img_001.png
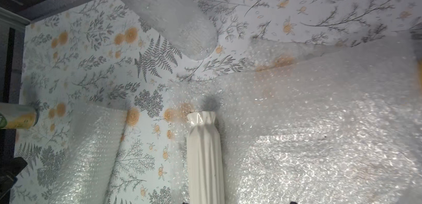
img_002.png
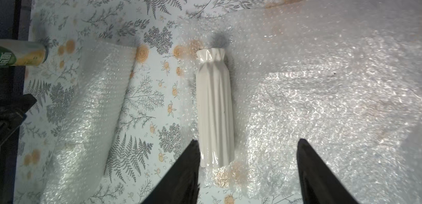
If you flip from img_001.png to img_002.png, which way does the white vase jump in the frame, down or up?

up

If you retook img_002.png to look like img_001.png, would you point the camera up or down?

up

